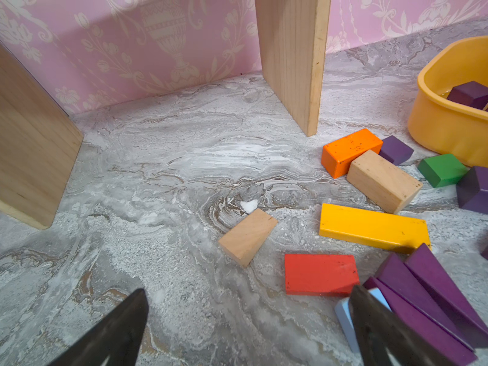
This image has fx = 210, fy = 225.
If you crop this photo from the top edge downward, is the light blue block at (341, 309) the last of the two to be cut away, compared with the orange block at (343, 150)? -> Yes.
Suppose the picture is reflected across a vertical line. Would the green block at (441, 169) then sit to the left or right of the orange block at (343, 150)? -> Left.
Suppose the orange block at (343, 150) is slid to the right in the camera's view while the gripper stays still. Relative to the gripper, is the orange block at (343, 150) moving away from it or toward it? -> Away from it.
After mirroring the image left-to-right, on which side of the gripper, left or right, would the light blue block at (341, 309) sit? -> Left.
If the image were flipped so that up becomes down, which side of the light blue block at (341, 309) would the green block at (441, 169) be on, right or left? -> Right.
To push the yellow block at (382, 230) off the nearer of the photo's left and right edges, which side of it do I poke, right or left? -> Left.
